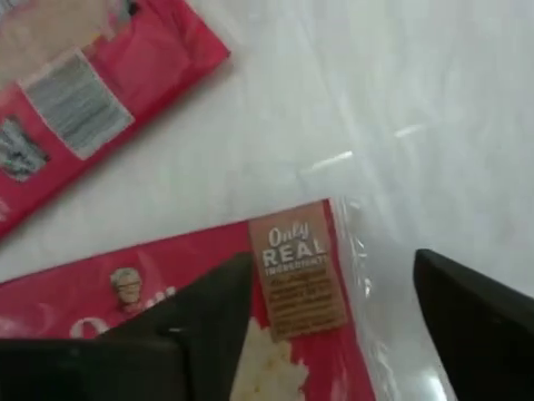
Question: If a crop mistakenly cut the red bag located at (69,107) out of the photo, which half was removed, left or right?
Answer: left

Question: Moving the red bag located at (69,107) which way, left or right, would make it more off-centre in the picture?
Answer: left

